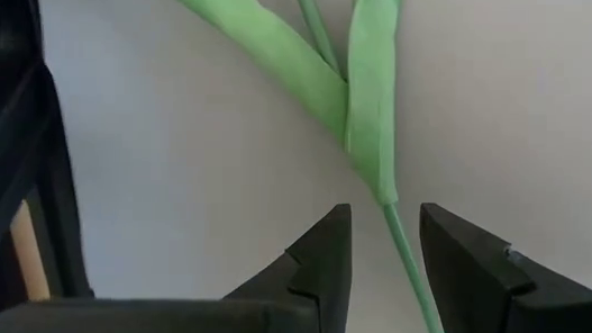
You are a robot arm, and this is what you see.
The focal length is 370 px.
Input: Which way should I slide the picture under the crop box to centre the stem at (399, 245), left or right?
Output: left
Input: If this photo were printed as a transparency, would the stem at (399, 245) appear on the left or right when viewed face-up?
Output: right
